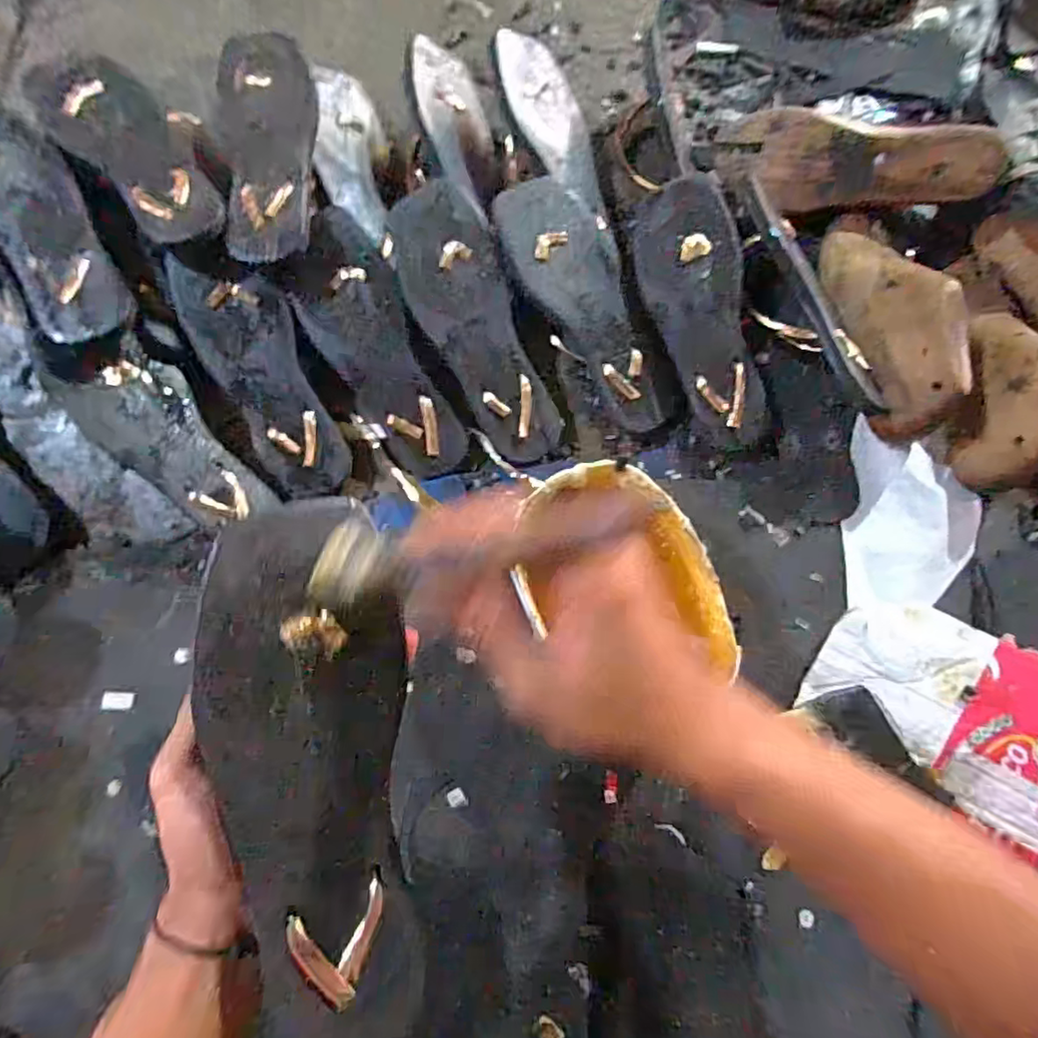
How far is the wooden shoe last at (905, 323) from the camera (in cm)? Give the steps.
Endpoints: (844, 230), (916, 439)
True size ≈ 19.6 cm
Apparent size = √((916 − 844)² + (439 − 230)²) = 221 px
Focal length ≈ 590 px
Depth = focal length × true size ÷ apparent size = 590 × 19.6 ÷ 221 = 52.3 cm
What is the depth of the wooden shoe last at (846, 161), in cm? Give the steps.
Endpoints: (718, 160), (1008, 160)
True size ≈ 27.3 cm
Apparent size = 1008 − 718 = 290 px
Depth = focal length × true size ÷ apparent size = 590 × 27.3 ÷ 290 = 55.5 cm
